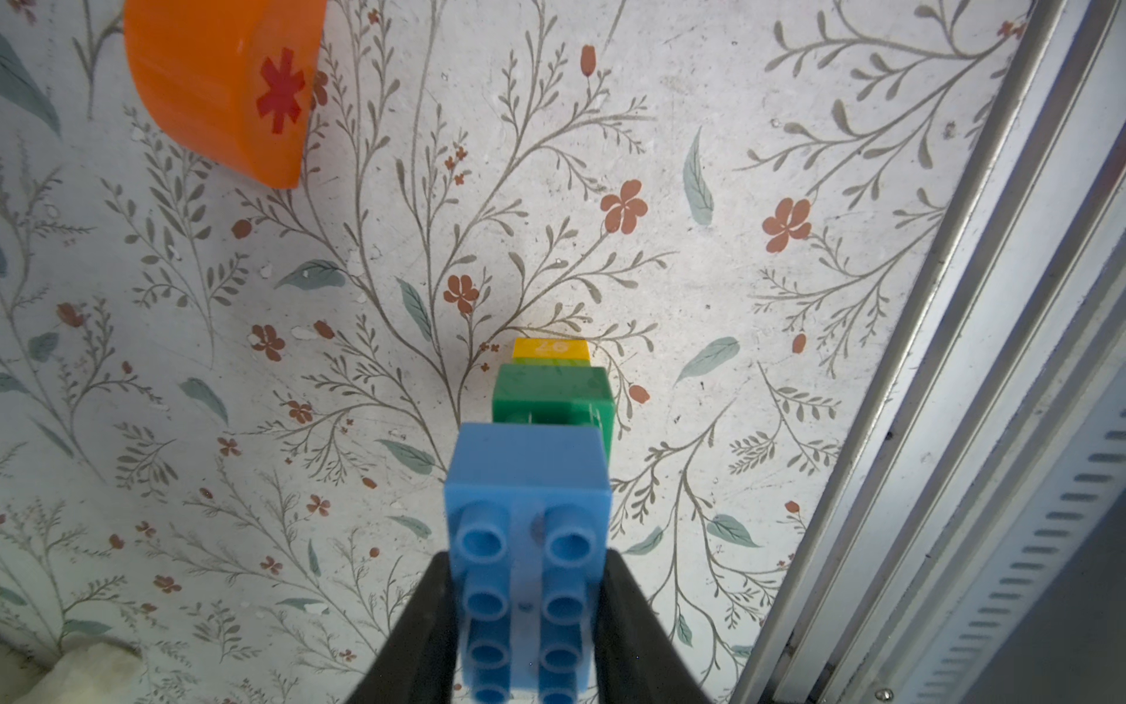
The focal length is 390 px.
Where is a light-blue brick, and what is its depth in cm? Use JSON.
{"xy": [529, 477], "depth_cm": 7.6}
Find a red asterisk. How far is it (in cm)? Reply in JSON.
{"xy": [279, 98], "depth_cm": 12.4}
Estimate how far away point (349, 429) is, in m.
0.194
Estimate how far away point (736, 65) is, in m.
0.129
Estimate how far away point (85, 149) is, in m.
0.150
